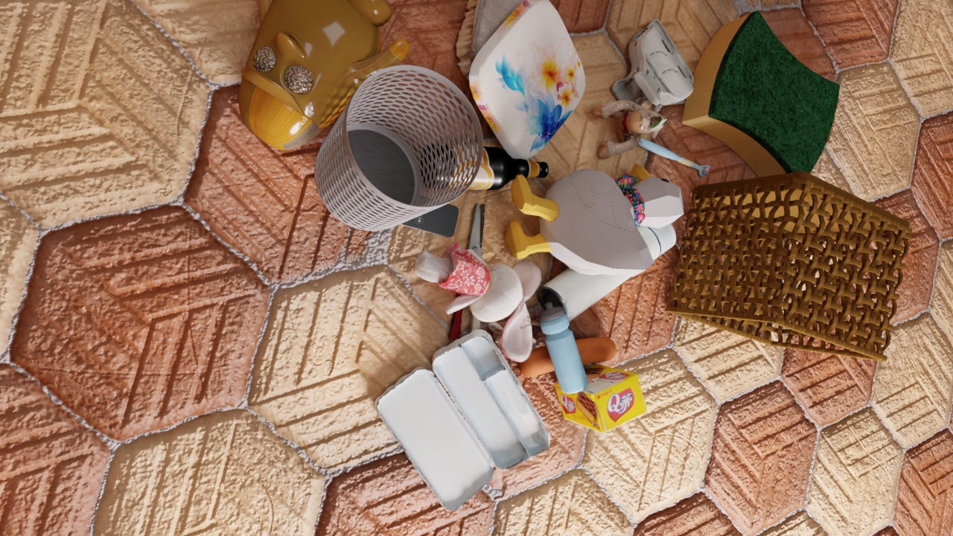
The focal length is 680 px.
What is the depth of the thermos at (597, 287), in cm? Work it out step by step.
Edge pixels: (557, 304), (670, 225)
Physical span across the line of sight ≈ 20.8 cm
Apparent span = √((670 - 557)² + (304 - 225)²) = 138 px
Distance from the camera = focal length × physical span / apparent span = 680 × 20.8 / 138 = 102.5 cm
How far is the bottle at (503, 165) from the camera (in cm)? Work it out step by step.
Edge pixels: (477, 168), (549, 168)
Physical span across the line of sight ≈ 9.9 cm
Apparent span = 549 - 477 = 72 px
Distance from the camera = focal length × physical span / apparent span = 680 × 9.9 / 72 = 93.5 cm
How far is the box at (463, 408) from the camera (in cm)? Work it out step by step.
Edge pixels: (435, 352), (511, 467)
Physical span across the line of sight ≈ 19.0 cm
Apparent span = √((511 - 435)² + (467 - 352)²) = 138 px
Distance from the camera = focal length × physical span / apparent span = 680 × 19.0 / 138 = 93.6 cm
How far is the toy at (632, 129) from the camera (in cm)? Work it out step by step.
Edge pixels: (593, 113), (660, 113)
Physical span across the line of sight ≈ 10.0 cm
Apparent span = 660 - 593 = 67 px
Distance from the camera = focal length × physical span / apparent span = 680 × 10.0 / 67 = 101.5 cm
